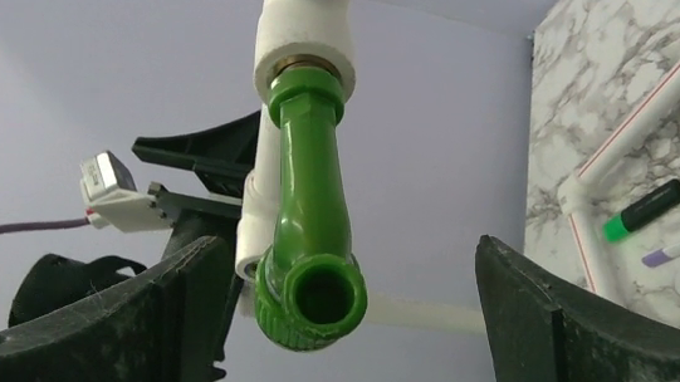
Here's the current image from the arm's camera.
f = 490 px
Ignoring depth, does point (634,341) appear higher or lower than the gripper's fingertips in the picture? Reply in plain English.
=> Point (634,341) is lower in the picture.
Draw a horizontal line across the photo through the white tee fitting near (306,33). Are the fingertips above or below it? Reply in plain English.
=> The fingertips appear below the white tee fitting near (306,33) in the photo.
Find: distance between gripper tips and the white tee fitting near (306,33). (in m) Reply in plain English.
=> Straight-line range from the fingertips to the white tee fitting near (306,33): 0.09 metres.
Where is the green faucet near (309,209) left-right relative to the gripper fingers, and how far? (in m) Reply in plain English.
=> Taken left-right from the claw, the green faucet near (309,209) is located 0.01 metres left.
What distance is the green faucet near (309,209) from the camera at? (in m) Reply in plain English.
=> In this image, the depth of the green faucet near (309,209) is roughly 0.14 metres.
